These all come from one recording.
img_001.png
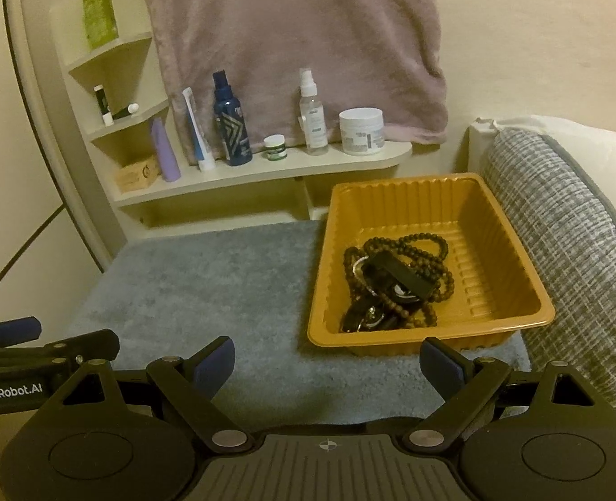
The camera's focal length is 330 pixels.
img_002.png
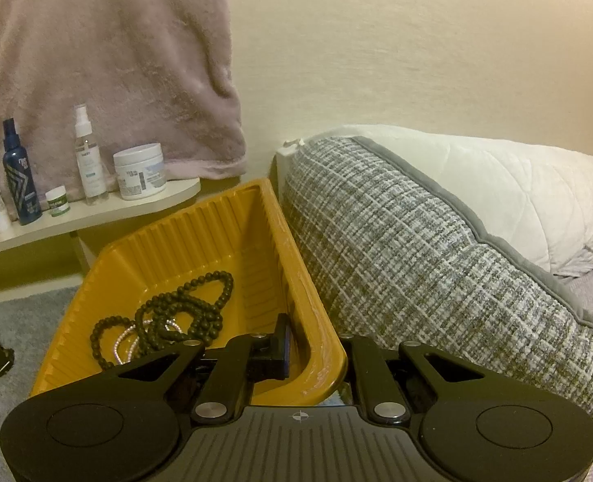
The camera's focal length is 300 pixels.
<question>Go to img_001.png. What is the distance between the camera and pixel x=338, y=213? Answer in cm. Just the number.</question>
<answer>40.3</answer>
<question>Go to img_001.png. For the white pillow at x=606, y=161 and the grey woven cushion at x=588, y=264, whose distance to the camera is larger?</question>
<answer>white pillow</answer>
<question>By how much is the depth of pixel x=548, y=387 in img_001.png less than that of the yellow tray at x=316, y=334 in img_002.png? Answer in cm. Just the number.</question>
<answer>3.8</answer>
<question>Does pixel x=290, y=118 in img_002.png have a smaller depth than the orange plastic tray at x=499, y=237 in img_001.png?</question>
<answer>no</answer>
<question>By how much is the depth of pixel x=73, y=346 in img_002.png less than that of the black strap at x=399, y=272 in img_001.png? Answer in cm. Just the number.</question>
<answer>15.5</answer>
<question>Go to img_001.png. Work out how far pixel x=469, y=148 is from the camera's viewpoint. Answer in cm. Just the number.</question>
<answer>50.1</answer>
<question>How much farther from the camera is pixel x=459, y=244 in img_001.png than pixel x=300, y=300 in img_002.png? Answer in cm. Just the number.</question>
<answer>28.1</answer>
